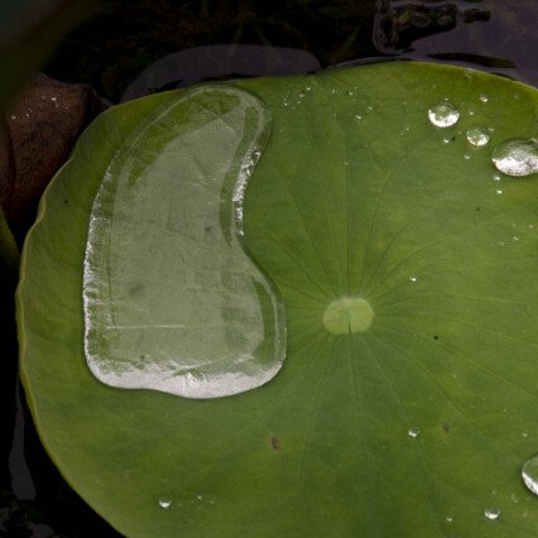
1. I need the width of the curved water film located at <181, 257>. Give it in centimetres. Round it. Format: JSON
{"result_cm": 5}
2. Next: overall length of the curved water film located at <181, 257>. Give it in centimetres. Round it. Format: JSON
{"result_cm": 9}
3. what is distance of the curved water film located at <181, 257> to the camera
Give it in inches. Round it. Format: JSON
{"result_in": 12}
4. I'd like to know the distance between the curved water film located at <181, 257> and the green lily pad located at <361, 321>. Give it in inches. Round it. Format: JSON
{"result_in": 2}
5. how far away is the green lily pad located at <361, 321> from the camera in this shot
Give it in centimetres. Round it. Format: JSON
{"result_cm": 31}
